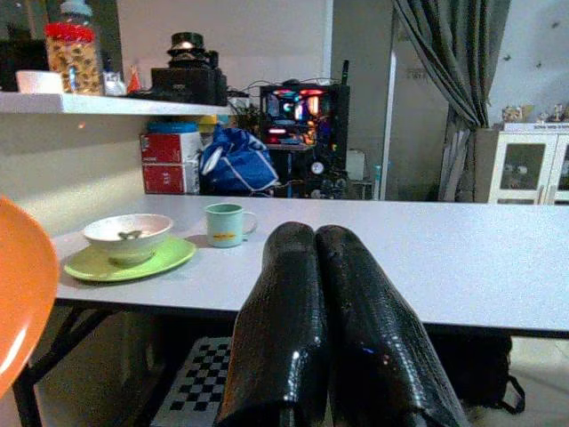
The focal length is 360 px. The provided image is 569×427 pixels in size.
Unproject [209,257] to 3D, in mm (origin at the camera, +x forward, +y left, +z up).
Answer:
(686, 145, -93)

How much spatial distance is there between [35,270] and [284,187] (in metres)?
1.11

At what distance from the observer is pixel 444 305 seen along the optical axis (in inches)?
20.36

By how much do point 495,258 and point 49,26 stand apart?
104.6 cm

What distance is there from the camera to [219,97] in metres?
1.53

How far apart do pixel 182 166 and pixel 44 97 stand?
0.60 meters

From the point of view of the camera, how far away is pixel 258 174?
1.28m

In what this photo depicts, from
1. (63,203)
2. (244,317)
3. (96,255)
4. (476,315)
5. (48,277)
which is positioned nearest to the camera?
(244,317)

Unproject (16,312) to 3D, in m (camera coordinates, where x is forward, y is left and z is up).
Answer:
(0.299, 0.226, -0.087)

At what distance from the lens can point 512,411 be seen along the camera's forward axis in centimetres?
115.0

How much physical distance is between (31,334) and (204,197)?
867 mm

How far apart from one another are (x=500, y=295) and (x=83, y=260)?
0.71 meters

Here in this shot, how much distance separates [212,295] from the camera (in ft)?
1.80

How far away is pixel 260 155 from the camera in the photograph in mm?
1312

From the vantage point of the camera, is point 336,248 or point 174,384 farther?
point 174,384

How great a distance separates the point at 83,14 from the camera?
0.87 m

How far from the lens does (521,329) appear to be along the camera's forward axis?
0.46 metres

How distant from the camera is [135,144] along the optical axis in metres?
1.20

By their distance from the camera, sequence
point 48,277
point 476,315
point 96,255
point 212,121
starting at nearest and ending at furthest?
point 48,277 → point 476,315 → point 96,255 → point 212,121

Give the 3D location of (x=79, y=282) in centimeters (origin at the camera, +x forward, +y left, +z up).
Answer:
(58.1, 33.6, -12.0)

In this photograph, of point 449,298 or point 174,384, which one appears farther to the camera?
point 174,384

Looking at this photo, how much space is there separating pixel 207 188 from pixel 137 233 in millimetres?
615
